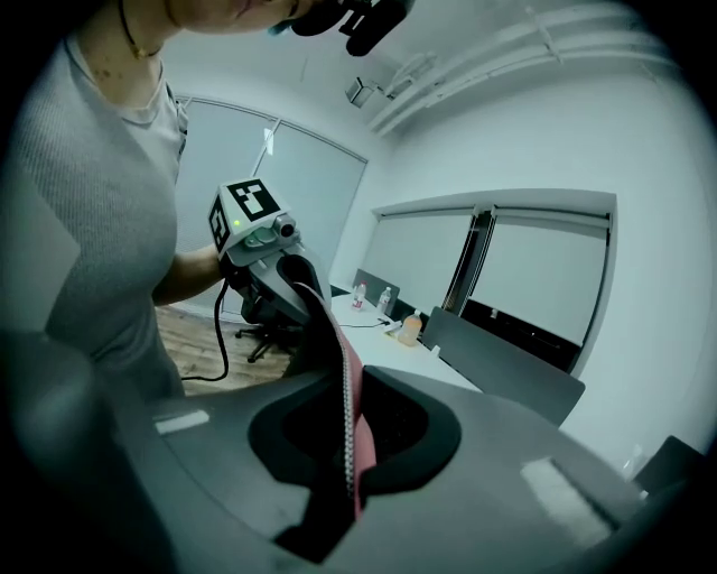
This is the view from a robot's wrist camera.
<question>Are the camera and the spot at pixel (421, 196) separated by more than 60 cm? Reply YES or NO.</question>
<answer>YES</answer>
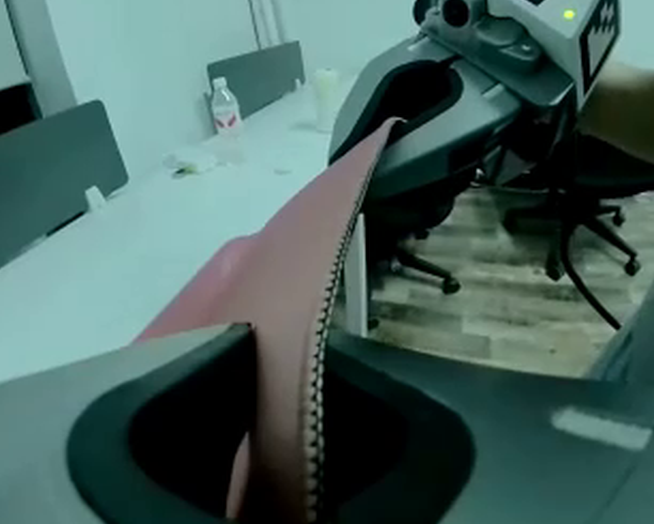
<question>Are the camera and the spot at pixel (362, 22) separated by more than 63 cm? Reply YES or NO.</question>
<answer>YES</answer>
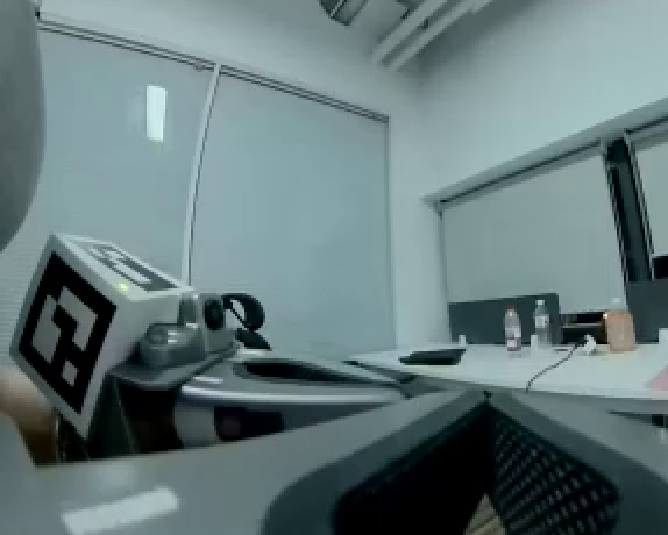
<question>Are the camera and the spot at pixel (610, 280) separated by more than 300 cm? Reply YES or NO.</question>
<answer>NO</answer>
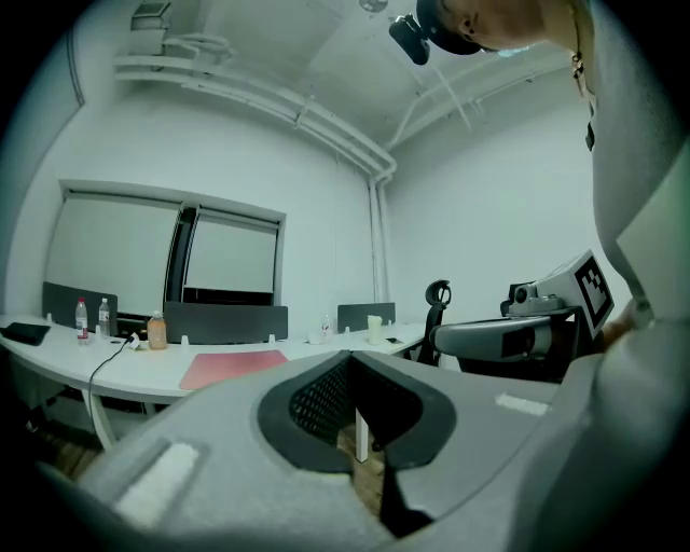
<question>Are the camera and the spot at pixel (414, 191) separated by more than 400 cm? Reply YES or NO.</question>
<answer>NO</answer>
